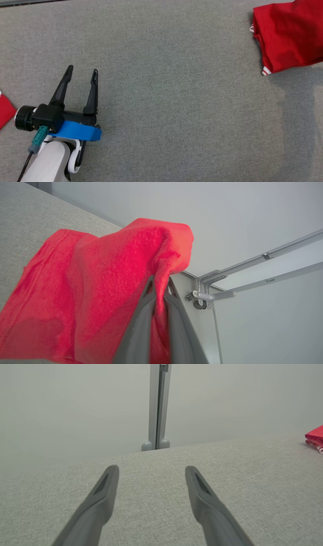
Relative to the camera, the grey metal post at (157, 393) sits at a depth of 554 millimeters.
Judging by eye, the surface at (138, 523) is 171 millimeters from the camera.
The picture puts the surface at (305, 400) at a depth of 794 millimeters.
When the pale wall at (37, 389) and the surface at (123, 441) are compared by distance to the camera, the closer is the pale wall at (37, 389).
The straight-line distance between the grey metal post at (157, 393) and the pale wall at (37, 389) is 332 millimeters.
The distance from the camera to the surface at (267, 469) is 272 millimeters.
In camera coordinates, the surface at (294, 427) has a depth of 868 millimeters.
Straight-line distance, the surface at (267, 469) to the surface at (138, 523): 220 millimeters.
